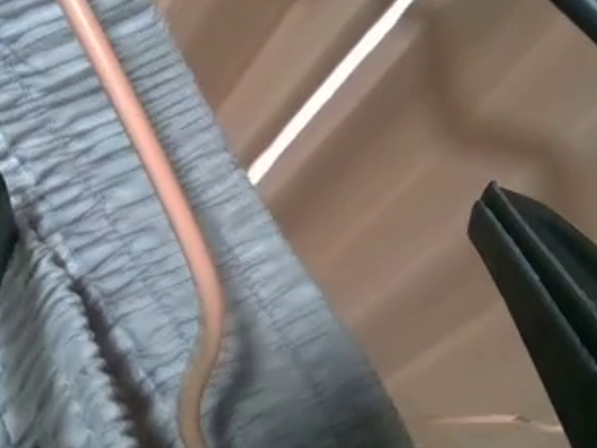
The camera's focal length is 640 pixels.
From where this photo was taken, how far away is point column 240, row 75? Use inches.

29.1

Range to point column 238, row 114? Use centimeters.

77.0

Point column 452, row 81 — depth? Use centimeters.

64.0

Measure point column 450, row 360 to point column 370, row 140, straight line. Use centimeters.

27.5

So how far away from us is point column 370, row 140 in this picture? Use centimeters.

70.5

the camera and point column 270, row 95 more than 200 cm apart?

no

